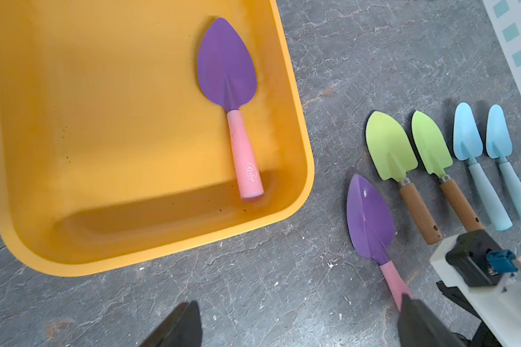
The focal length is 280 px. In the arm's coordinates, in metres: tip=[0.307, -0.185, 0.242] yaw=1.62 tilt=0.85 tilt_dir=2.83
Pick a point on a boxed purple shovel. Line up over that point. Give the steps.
Boxed purple shovel: at (228, 67)
Where the gripper would land: (215, 276)
Error right in the picture: about -0.004 m
Error up in the picture: about 0.227 m
Picture right, in the arm's axes = (cos(yaw), sin(yaw)) = (cos(1.62), sin(1.62)) = (-0.049, 0.999)
Picture up, in the arm's axes = (-sin(yaw), cos(yaw)) = (-0.999, -0.049)
Move = error right * picture right + error up * picture up = -0.004 * (-0.049, 0.999) + 0.227 * (-0.999, -0.049) = (-0.227, -0.015) m
Target = tip + move = (0.307, -0.185) + (-0.227, -0.015) = (0.080, -0.200) m
Distance to move = sqrt((-0.227)^2 + (-0.015)^2) = 0.227 m
Lined up before the move (within 0.02 m)? 0.227 >= 0.02, so no
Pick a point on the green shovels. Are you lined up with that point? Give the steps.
Green shovels: at (391, 149)
Where the gripper would land: (215, 276)
Error right in the picture: about 0.243 m
Error up in the picture: about 0.162 m
Picture right, in the arm's axes = (cos(yaw), sin(yaw)) = (cos(1.62), sin(1.62)) = (-0.049, 0.999)
Picture up, in the arm's axes = (-sin(yaw), cos(yaw)) = (-0.999, -0.049)
Move = error right * picture right + error up * picture up = 0.243 * (-0.049, 0.999) + 0.162 * (-0.999, -0.049) = (-0.174, 0.235) m
Target = tip + move = (0.307, -0.185) + (-0.174, 0.235) = (0.133, 0.050) m
Distance to move = sqrt((-0.174)^2 + 0.235^2) = 0.292 m
Lined up (within 0.02 m)? 0.292 >= 0.02, so no
